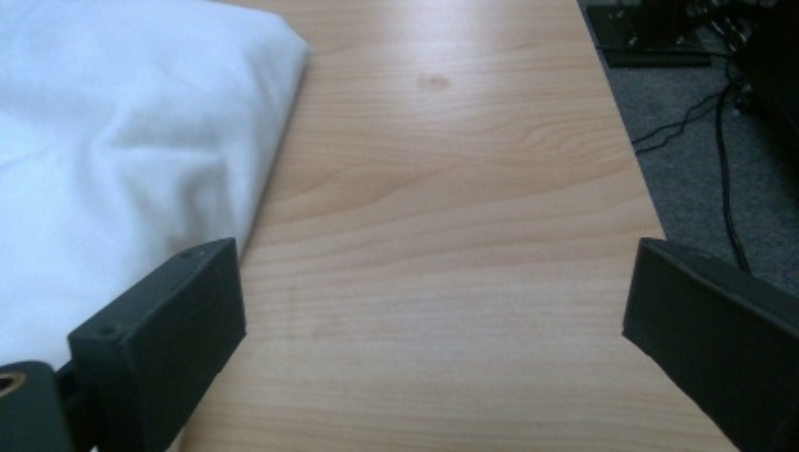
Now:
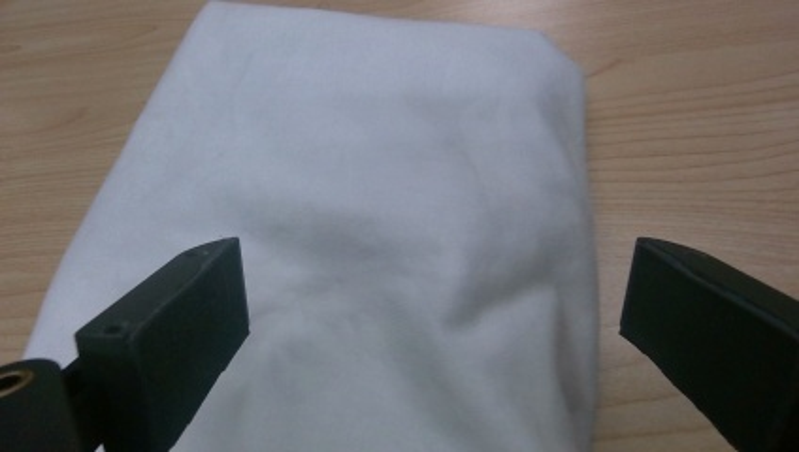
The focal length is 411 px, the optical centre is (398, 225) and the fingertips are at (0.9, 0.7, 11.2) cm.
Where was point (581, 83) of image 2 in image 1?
[304, 53]
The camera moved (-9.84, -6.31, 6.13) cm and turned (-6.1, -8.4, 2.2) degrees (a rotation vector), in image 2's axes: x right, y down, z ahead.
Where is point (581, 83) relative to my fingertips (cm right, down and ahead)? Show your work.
In image 1: (304, 53)
Lens distortion: small
Corrected for the turn = (304, 53) rotated by (6.1, 8.4, -2.2) degrees = (355, 7)
Shift in x = 355 − 581 = -226 px
Pixels from centre = 355 − 398 = -43 px
Depth = (focal length × move right − pixels from centre × move ahead) / shift = (411 × (-9.84) − (-43) × 6.13) / (-226) = (-4044.24 − (-263.59)) / (-226) = -3780.65 / (-226) = 16.7 cm
Right of the camera = (x − centre x) × depth / focal length = (581 − 398) × 16.7 / 411 = 7.4 cm
Down from the camera = (y − centre y) × depth / focal length = (83 − 225) × 16.7 / 411 = -5.8 cm
From the fingertips = (right, down, depth) − fingertips = (7.4, -5.8, 16.7) − (0.9, 0.7, 11.2) = (6.5, -6.5, 5.5) cm
Between the fingers? no
